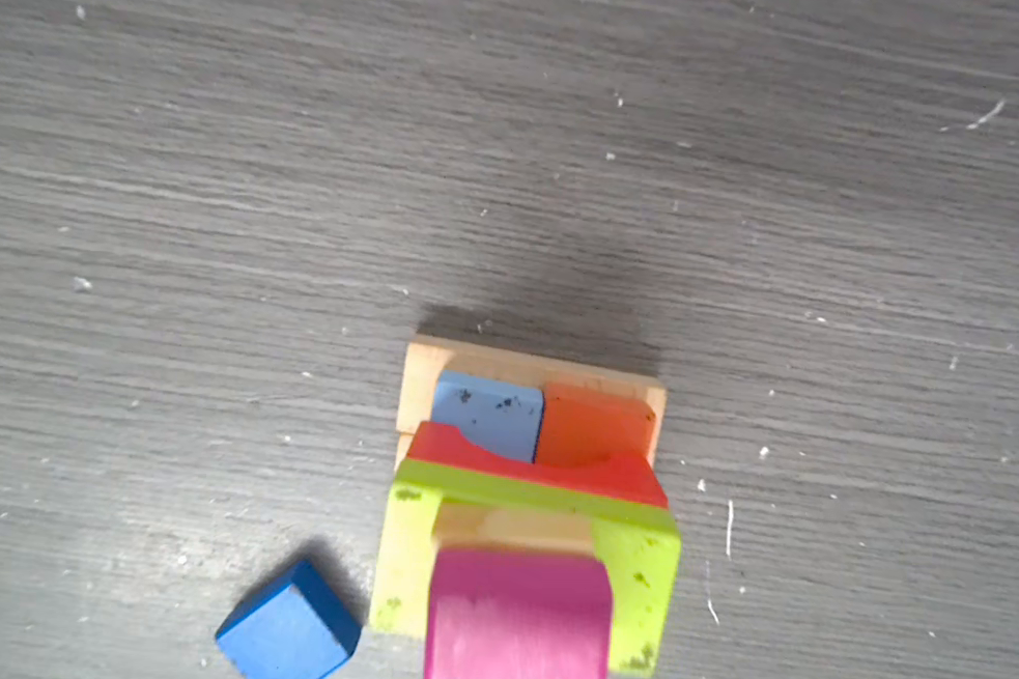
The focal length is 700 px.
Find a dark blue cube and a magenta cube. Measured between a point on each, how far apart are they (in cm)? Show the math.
Dark blue cube: pixel (288, 637), depth ≈ 20.4 cm
Magenta cube: pixel (516, 646), depth ≈ 11.1 cm
Difference in the image plane ≈ 7.9 cm
Depth difference = 20.4 − 11.1 = 9.3 cm
Total distance = √(difference in the image plane² + depth difference²) = √(7.9² + 9.3²) = 12.2 cm
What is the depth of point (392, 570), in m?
0.140
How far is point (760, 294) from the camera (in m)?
0.205
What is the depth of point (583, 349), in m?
0.207
